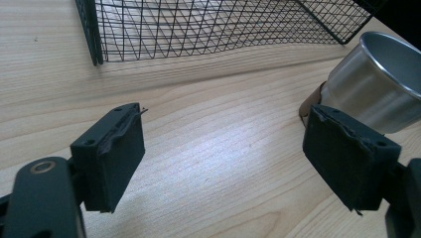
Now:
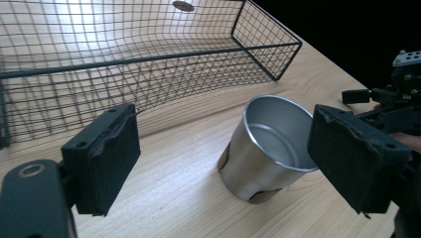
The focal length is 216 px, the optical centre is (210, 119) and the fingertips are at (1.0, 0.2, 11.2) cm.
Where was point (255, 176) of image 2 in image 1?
[360, 113]
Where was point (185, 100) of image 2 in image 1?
[258, 49]
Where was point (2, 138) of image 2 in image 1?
[96, 53]
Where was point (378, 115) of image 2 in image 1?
out of view
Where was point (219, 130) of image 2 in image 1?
[295, 82]
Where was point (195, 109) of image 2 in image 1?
[268, 59]
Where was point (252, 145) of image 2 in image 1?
[376, 73]
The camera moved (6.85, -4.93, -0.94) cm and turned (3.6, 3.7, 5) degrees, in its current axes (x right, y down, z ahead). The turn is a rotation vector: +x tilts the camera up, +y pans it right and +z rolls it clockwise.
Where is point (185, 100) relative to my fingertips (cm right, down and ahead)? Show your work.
In image 1: (258, 49)
Lens distortion: small
Without the rotation = (258, 49) rotated by (-3.6, -3.7, -5) degrees = (237, 61)
Parallax in x = 237 - 185 = 52 px
Pixels from centre = 237 - 210 = 27 px
Depth = (focal length × move right - pixels from centre × move ahead) / parallax = (216 × 6.85 - 27 × (-0.94)) / 52 = (1479.6 - (-25.38)) / 52 = 1504.98 / 52 = 28.9 cm
Right of the camera = (x - centre x) × depth / focal length = (185 - 210) × 28.9 / 216 = -3.3 cm
Down from the camera = (y - centre y) × depth / focal length = (100 - 119) × 28.9 / 216 = -2.5 cm
Offset = (right, down, depth) - fingertips = (-3.3, -2.5, 28.9) - (1.0, 0.2, 11.2) = (-4.3, -2.7, 17.7) cm
Would closing now pinch that exact spot? no
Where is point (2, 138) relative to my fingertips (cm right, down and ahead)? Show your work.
In image 1: (96, 53)
Lens distortion: small
Without the rotation = (96, 53) rotated by (-3.6, -3.7, -5) degrees = (75, 76)
Parallax in x = 75 - 2 = 73 px
Pixels from centre = 75 - 210 = -135 px
Depth = (focal length × move right - pixels from centre × move ahead) / parallax = (216 × 6.85 - (-135) × (-0.94)) / 73 = (1479.6 - 126.9) / 73 = 1352.7 / 73 = 18.5 cm
Right of the camera ≈ -18.0 cm
Down from the camera ≈ 1.7 cm
Offset = (right, down, depth) - fingertips = (-18.0, 1.7, 18.5) - (1.0, 0.2, 11.2) = (-19.0, 1.5, 7.3) cm
Would closing now pinch that exact spot? no
